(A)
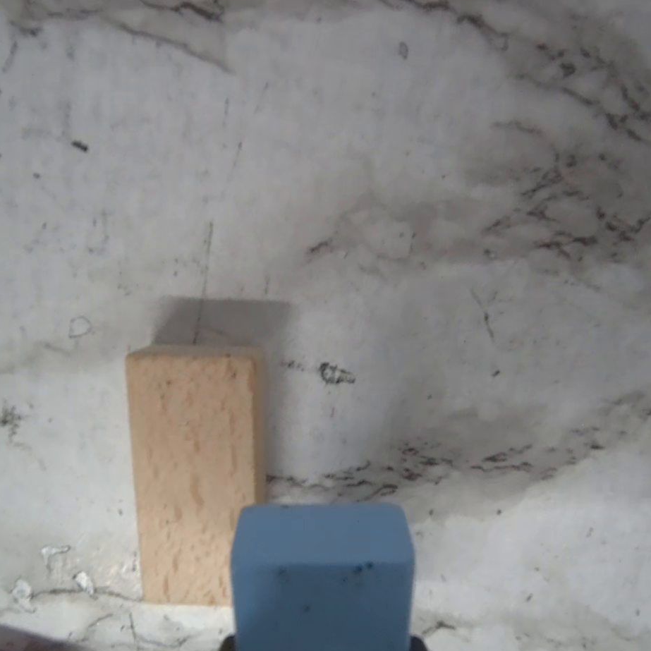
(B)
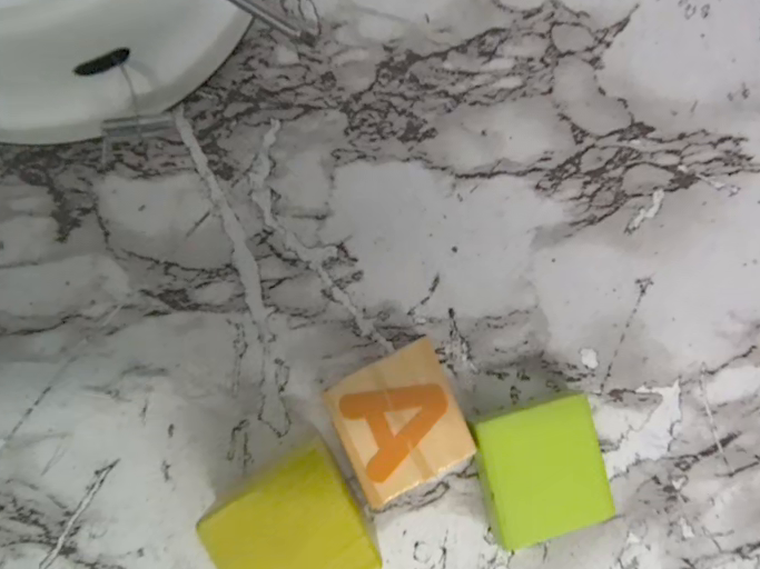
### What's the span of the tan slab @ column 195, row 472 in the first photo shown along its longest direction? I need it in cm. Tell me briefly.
Estimated 6.0 centimeters.

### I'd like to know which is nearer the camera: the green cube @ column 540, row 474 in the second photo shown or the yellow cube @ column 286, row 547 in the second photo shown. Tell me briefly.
I'd say the yellow cube.

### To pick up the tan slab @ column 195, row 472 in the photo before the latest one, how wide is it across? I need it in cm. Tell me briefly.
Around 3.0 centimeters, I'd say.

